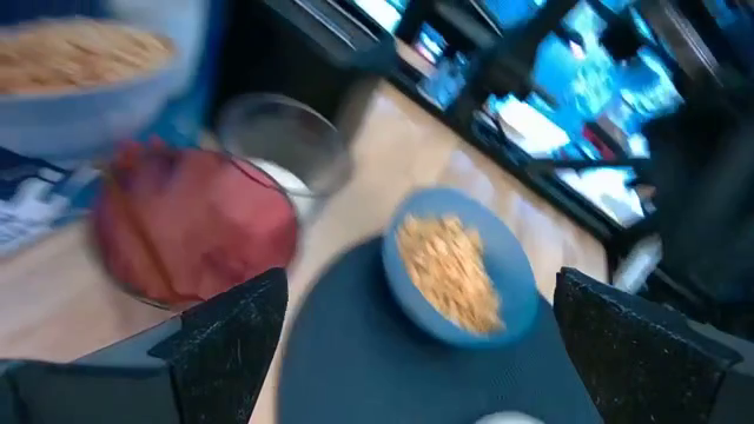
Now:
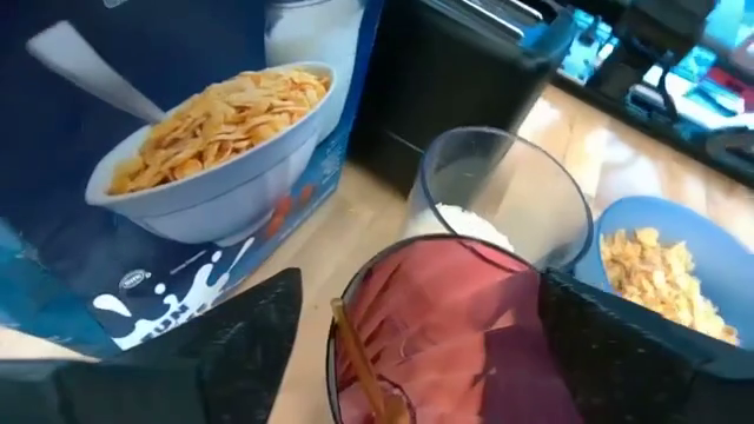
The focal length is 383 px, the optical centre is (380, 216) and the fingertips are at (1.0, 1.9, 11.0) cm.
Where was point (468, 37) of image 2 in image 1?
[302, 36]
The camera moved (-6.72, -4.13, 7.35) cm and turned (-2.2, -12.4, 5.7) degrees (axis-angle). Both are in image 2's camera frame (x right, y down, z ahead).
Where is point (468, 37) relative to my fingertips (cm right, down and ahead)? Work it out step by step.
Same point in image 1: (302, 36)
Lens distortion: small
Without the rotation = (302, 36) rotated by (2.2, 12.4, -5.7) degrees = (367, 27)
Parallax in x = 367 - 468 = -101 px
Pixels from centre = 367 - 380 = -13 px
Depth = (focal length * move right - pixels from centre * move ahead) / parallax = (383 * (-6.72) - (-13) * 7.35) / (-101) = (-2573.76 - (-95.55)) / (-101) = -2478.21 / (-101) = 24.5 cm
Right of the camera ~ 5.7 cm
Down from the camera ~ -11.6 cm
From the fingertips = (right, down, depth) - fingertips = (5.7, -11.6, 24.5) - (1.0, 1.9, 11.0) = (4.7, -13.5, 13.5) cm
Between the fingers? no
